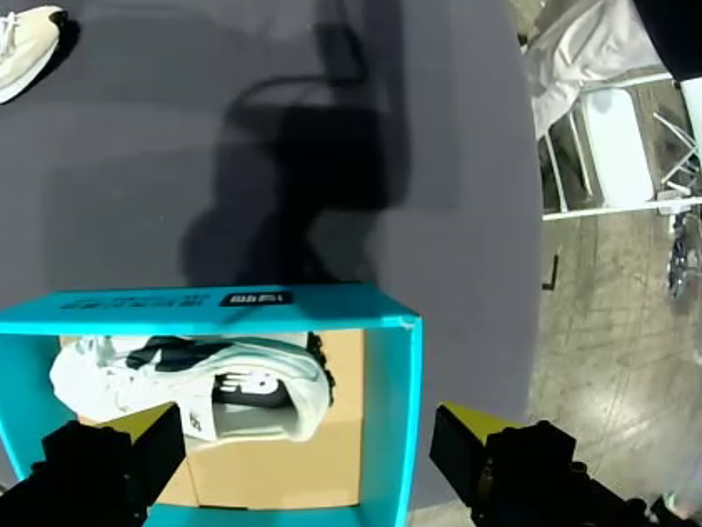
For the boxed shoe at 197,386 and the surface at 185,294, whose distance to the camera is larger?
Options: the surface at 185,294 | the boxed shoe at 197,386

the surface at 185,294

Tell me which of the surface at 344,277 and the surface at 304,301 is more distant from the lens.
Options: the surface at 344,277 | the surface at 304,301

the surface at 344,277

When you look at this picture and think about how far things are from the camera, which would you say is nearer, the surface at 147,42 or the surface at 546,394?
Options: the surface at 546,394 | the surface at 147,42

the surface at 147,42

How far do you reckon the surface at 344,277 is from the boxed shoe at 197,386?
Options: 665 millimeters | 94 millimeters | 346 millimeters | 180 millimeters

180 millimeters

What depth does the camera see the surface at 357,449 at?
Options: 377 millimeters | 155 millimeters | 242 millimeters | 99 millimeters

377 millimeters

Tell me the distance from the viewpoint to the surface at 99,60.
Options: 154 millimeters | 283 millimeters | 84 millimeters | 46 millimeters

283 millimeters

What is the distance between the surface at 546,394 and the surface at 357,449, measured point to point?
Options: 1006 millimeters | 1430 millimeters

1430 millimeters

